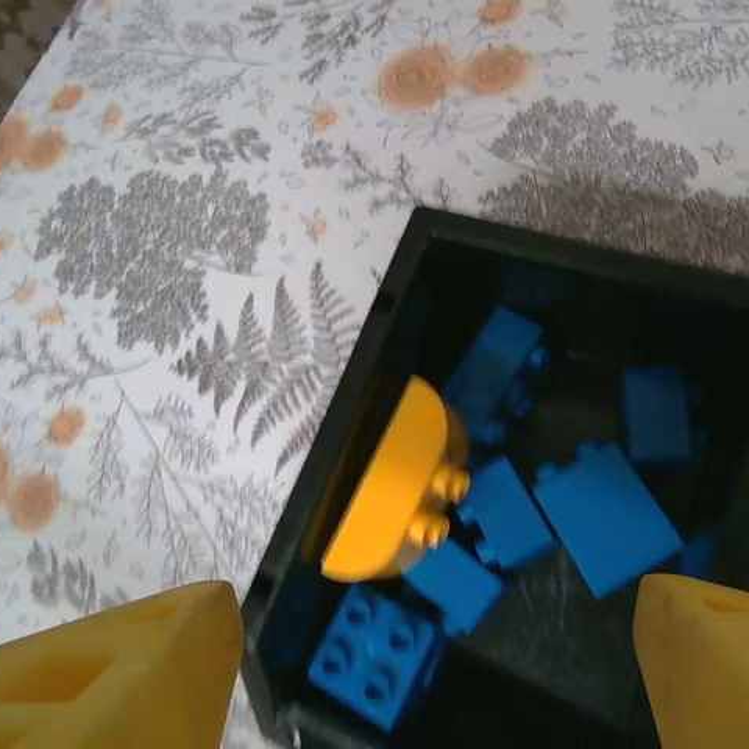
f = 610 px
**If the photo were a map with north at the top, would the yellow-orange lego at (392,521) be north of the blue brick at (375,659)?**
yes

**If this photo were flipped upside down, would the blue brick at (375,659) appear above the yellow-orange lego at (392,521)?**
yes

